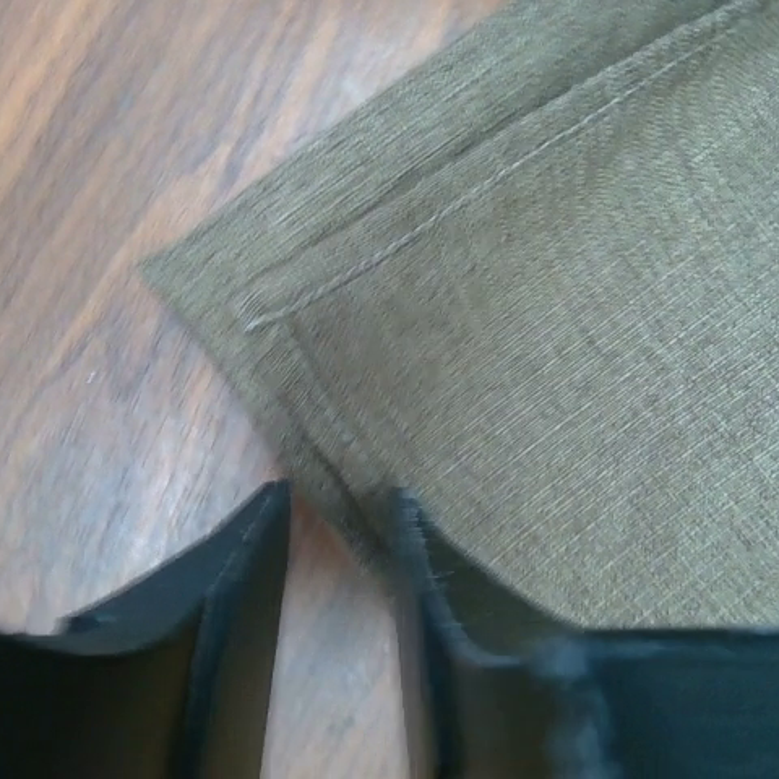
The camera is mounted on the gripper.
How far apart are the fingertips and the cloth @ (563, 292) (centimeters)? 7.4 cm
